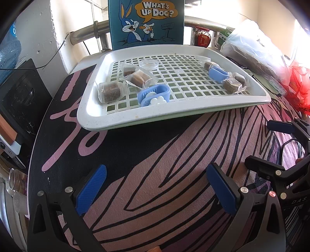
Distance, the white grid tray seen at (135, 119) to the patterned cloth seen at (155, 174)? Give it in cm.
5.5 cm

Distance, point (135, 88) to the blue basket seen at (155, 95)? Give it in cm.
4.7 cm

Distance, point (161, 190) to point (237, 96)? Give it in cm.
14.3 cm

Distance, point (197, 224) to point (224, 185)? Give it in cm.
4.6 cm

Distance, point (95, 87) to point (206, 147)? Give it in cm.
16.5 cm

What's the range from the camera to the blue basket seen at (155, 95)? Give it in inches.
5.0 in

